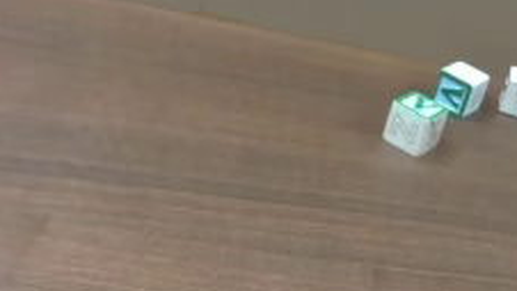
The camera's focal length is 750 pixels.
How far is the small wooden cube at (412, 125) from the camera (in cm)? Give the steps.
True size ≈ 3.7 cm
Opposite edges: (402, 147), (427, 97)
Size in the image = sqrt((427 - 402)^2 + (147 - 97)^2) = 56 px
Distance = focal length * true size / size in the image = 750 * 3.7 / 56 = 49.6 cm
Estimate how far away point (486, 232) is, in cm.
44.7
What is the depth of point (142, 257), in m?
0.356
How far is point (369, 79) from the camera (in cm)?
59.0
